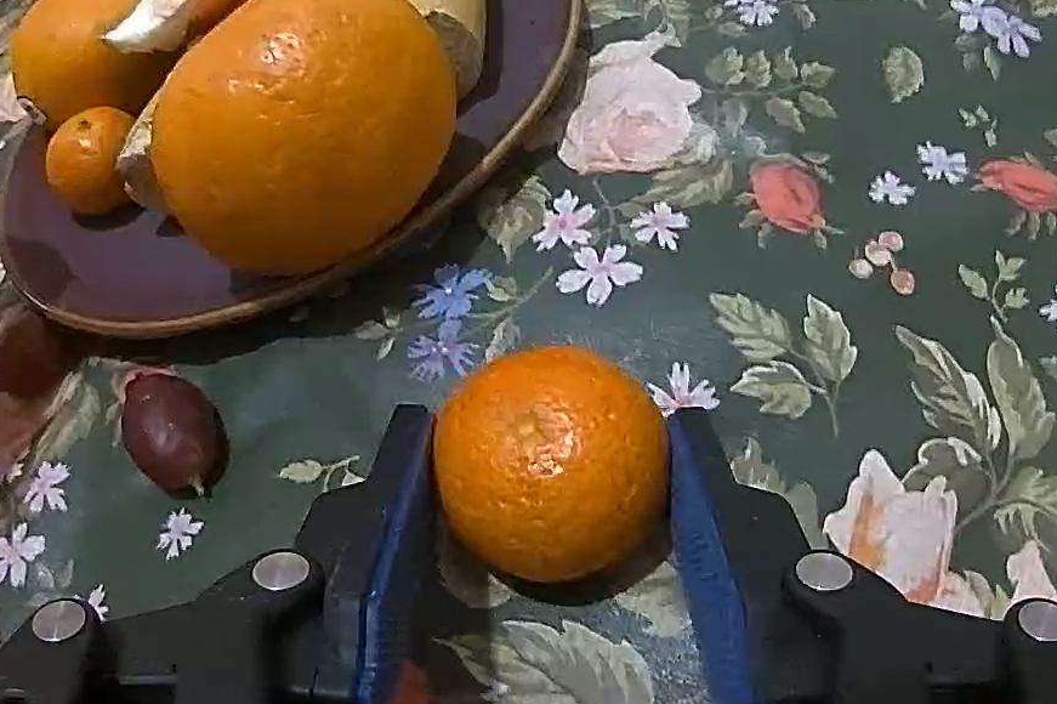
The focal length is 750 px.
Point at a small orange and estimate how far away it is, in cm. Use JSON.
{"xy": [549, 449], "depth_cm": 10.0}
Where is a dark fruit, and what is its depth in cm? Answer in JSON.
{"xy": [171, 427], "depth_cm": 13.3}
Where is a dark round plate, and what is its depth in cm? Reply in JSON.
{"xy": [124, 273], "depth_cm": 18.1}
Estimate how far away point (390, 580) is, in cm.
8.0
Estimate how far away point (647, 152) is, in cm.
17.4
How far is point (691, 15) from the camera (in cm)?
20.3
